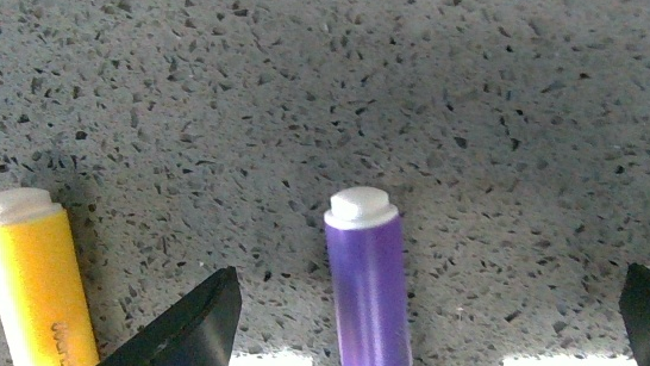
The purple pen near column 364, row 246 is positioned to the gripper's left.
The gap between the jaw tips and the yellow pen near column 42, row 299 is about 8.2 centimeters.
